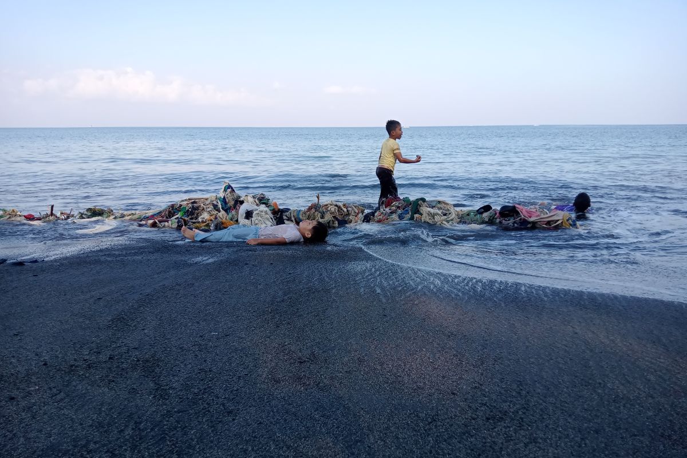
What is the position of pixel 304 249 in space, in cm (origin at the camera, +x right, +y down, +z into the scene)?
(-60, 33, 702)

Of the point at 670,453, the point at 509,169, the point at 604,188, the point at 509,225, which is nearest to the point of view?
the point at 670,453

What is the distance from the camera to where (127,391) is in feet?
9.46

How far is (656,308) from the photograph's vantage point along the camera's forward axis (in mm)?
4363

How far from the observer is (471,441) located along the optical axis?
245 cm

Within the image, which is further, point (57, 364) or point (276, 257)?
point (276, 257)

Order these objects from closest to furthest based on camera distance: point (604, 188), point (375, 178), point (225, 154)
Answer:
point (604, 188), point (375, 178), point (225, 154)

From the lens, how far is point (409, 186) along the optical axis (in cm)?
1900

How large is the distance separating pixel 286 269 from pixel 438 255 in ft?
7.82

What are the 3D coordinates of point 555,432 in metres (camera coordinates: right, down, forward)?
(1.19, 1.14, 2.53)

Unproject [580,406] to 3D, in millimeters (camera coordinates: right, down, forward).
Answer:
(1455, 1093, 2764)

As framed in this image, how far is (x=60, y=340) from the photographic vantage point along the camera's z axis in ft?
11.8

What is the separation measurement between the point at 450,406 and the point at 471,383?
33cm

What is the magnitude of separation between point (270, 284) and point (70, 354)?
7.20 feet

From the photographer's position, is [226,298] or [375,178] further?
[375,178]

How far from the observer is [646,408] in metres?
2.74

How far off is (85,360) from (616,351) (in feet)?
13.1

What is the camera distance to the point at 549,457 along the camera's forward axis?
2.34 meters

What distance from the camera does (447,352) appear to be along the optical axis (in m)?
3.44

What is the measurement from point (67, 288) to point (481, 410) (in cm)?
444

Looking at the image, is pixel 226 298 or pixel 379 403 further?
pixel 226 298

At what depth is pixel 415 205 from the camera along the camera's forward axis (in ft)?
31.5

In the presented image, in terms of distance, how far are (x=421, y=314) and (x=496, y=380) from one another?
1.26 meters
